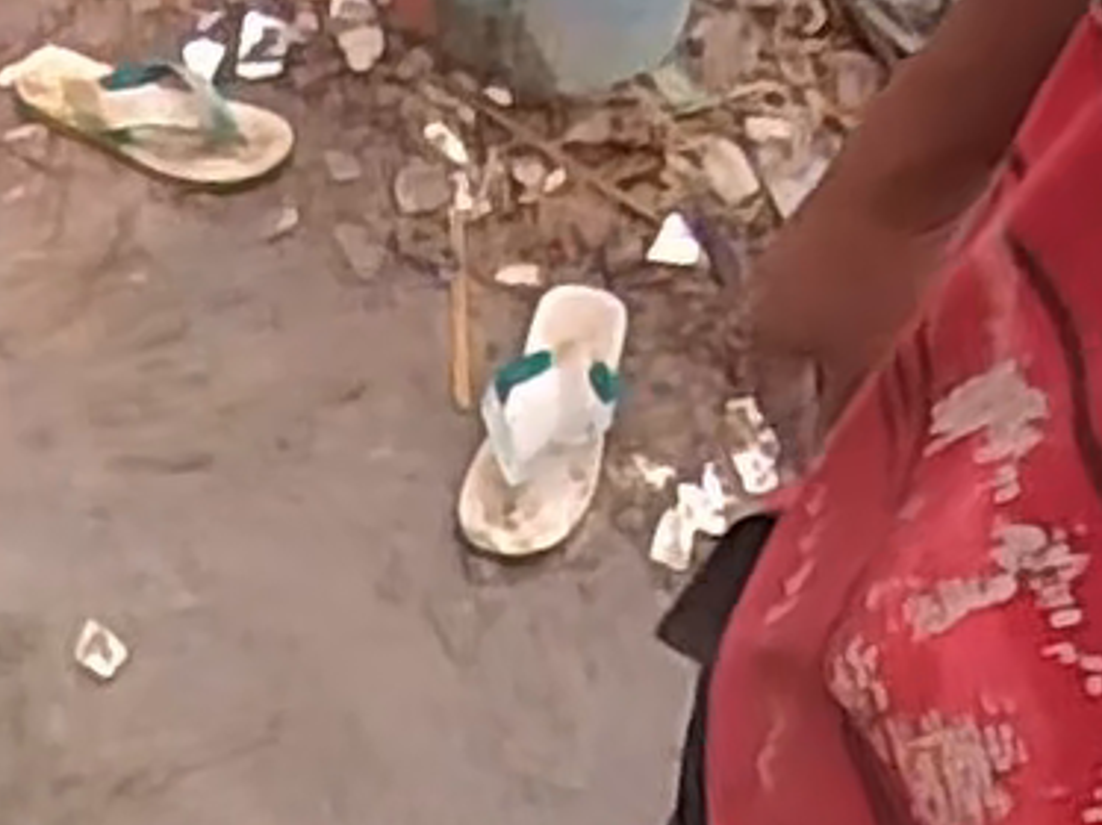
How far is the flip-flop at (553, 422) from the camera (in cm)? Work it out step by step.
Edge pixels: (579, 283), (511, 560)
True size ≈ 23.9 cm
Apparent size = √((579 - 511)² + (560 - 283)²) = 285 px
Focal length ≈ 2000 px
Depth = focal length × true size / apparent size = 2000 × 23.9 / 285 = 167.7 cm
